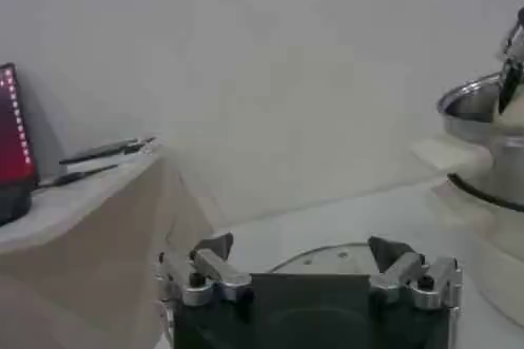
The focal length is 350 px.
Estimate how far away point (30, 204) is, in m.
0.551
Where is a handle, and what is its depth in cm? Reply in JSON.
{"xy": [453, 156], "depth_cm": 30.2}
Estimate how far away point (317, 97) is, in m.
0.683
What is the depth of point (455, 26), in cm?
61.4
